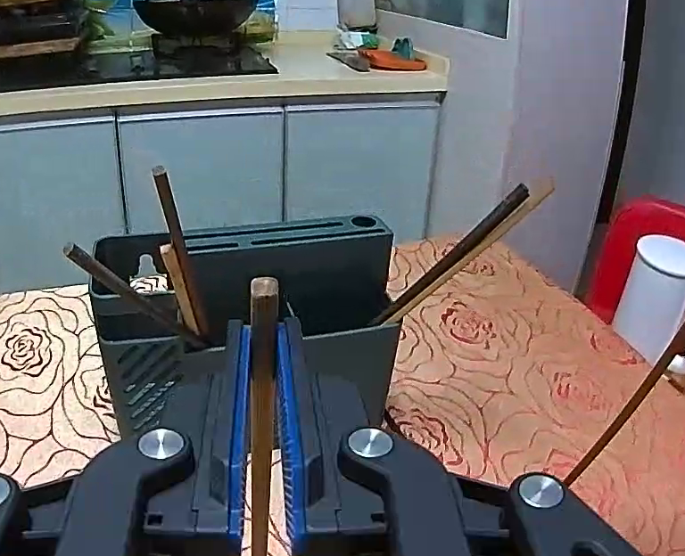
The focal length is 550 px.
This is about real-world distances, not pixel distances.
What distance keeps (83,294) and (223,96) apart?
65.6cm

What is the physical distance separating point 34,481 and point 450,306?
45.1 cm

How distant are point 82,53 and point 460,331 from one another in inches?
48.84

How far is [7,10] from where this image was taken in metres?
1.00

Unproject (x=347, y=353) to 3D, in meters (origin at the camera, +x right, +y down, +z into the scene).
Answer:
(0.004, 0.053, 0.384)

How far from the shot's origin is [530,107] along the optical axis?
1.02 m

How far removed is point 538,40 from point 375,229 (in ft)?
2.54

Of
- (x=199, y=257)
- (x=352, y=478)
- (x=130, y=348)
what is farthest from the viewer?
(x=199, y=257)

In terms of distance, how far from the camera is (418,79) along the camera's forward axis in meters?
1.20

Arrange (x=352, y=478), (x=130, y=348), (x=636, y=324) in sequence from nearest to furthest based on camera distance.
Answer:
(x=352, y=478)
(x=130, y=348)
(x=636, y=324)

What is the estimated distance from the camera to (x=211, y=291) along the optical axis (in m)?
0.37

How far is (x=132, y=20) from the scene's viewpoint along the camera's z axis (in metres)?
1.40

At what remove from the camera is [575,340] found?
1.844 ft

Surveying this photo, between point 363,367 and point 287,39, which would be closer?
point 363,367

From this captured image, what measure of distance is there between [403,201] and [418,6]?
1.703 feet

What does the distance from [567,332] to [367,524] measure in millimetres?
562

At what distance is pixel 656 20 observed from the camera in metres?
1.91

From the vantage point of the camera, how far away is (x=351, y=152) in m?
1.25

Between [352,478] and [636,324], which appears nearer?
[352,478]

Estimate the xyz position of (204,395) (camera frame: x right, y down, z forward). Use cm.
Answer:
(-2.4, 2.1, 9.4)

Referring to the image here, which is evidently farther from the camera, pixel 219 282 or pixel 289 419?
pixel 219 282

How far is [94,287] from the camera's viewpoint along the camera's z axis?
315mm

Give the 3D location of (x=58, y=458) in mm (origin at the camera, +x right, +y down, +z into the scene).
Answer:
(-217, 151, 378)
